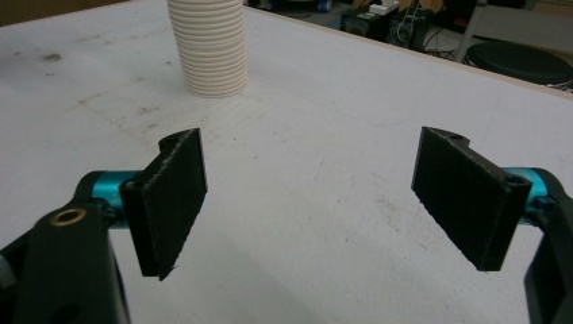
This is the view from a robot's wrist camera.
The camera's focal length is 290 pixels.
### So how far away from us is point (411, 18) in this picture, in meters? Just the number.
1.534

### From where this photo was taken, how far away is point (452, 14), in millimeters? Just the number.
2210

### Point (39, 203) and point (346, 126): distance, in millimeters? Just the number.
257

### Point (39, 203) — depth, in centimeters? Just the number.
20.9

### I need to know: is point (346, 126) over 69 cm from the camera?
No.

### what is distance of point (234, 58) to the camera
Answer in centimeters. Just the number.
30.5

